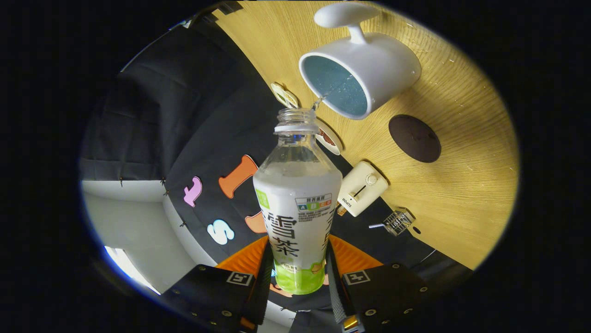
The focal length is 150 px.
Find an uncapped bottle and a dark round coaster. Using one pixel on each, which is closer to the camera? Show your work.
Uncapped bottle: pixel (297, 203), depth ≈ 8.3 cm
Dark round coaster: pixel (415, 138), depth ≈ 16.9 cm
Comparison: 8.3 < 16.9
Answer: uncapped bottle
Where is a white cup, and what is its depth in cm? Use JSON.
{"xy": [365, 69], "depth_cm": 5.7}
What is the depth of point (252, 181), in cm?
78.1
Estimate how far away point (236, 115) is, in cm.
82.8
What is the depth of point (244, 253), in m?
0.101
